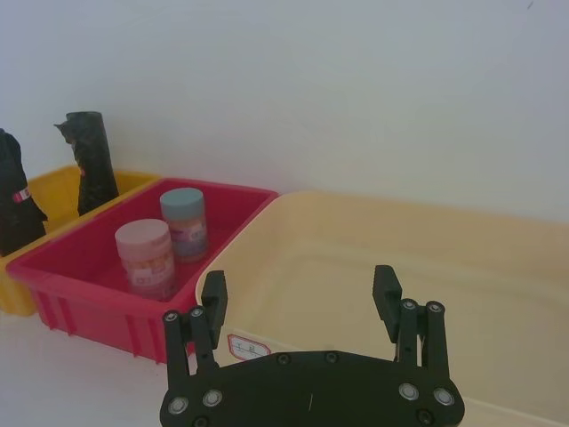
farther object (pixel (228,262) | pixel (324,84)):
pixel (324,84)
lens-to-red-and-white sticker at pixel (20,195) distance (millimetres):
353
pixel (336,192) z-depth (millimetres):
428
pixel (275,73) or pixel (194,392) in front:
pixel (194,392)
pixel (222,125) depth (from camera) (millimetres):
451
pixel (222,125)–the red-and-white sticker at pixel (20,195) distance (millimetres):
234
pixel (474,119) camera distance (millimetres):
353
